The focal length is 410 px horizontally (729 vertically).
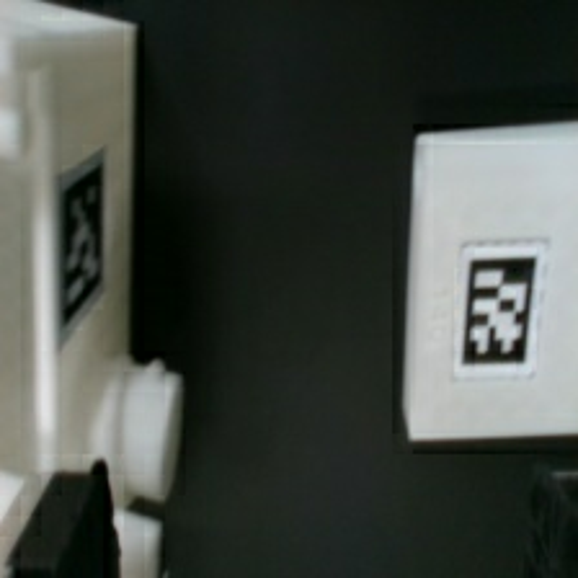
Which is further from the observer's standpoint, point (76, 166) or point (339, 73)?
point (339, 73)

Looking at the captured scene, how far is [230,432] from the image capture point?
152 mm

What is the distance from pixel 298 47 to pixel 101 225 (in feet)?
0.214

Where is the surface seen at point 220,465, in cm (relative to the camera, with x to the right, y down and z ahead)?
(-2.8, 3.9, 15.5)

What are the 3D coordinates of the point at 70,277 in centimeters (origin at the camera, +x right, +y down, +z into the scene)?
(-5.6, -0.1, 10.3)

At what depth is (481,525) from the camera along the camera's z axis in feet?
0.512

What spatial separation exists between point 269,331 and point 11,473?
0.253 feet

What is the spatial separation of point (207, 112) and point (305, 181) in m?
0.034

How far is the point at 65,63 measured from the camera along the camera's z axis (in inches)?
3.63

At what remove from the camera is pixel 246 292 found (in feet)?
0.465

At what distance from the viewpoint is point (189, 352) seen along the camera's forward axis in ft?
0.481

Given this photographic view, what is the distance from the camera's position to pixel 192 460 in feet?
0.510

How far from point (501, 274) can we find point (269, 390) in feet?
0.261

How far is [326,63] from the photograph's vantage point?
0.415 feet

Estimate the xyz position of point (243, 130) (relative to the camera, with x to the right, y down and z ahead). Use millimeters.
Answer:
(-16, -28, 131)

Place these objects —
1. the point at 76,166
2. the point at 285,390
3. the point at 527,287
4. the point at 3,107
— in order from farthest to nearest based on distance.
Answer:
1. the point at 285,390
2. the point at 527,287
3. the point at 76,166
4. the point at 3,107

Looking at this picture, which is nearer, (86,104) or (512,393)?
(86,104)

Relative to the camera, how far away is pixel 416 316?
0.128 metres

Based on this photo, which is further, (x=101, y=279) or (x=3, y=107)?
(x=101, y=279)

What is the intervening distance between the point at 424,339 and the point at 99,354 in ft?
0.323

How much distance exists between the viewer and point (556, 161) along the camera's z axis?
11.8 cm

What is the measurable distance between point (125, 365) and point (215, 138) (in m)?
0.048

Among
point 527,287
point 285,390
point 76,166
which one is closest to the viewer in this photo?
point 76,166
